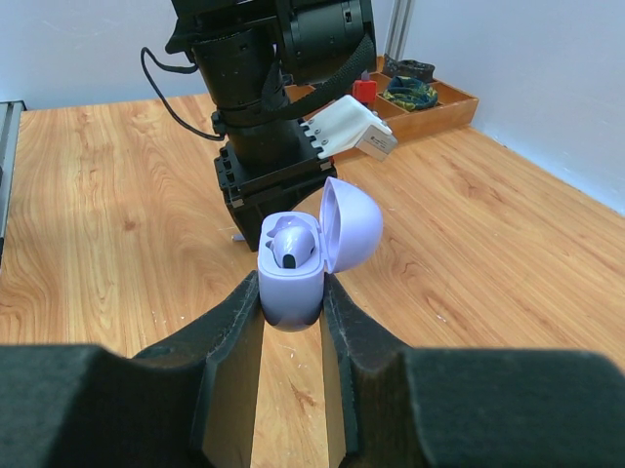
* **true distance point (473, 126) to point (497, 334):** 50 centimetres
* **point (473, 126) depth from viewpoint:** 72 centimetres
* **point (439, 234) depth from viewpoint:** 44 centimetres
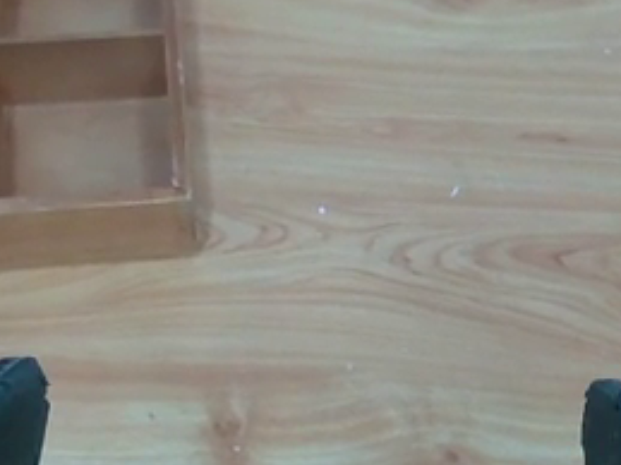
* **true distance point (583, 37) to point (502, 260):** 15 centimetres
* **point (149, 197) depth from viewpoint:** 38 centimetres
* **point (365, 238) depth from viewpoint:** 43 centimetres
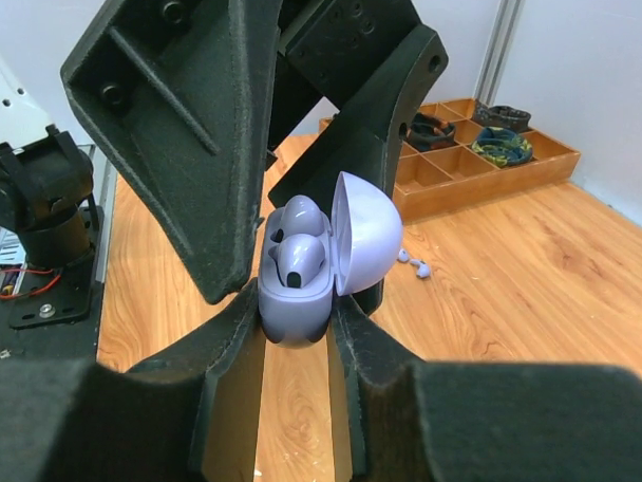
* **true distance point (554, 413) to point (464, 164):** 67 centimetres
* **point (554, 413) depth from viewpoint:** 3 centimetres
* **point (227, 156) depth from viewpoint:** 10 centimetres
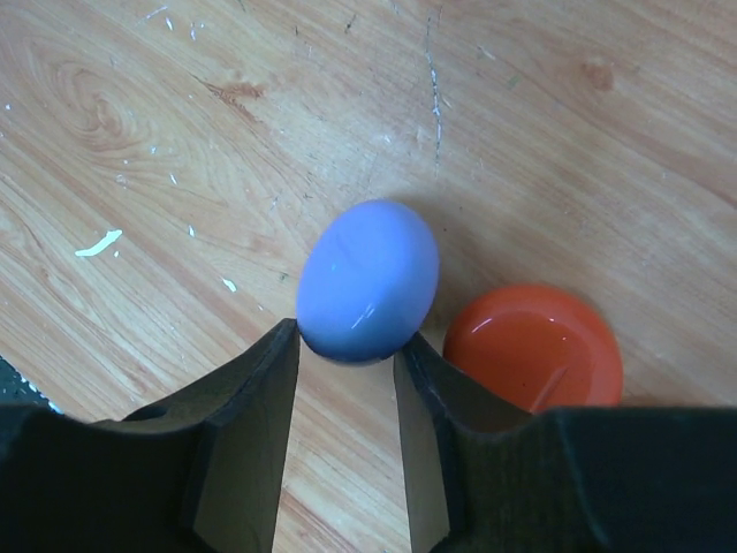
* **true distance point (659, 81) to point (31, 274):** 27 centimetres
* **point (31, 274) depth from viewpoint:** 22 centimetres
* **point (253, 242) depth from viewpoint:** 17 centimetres
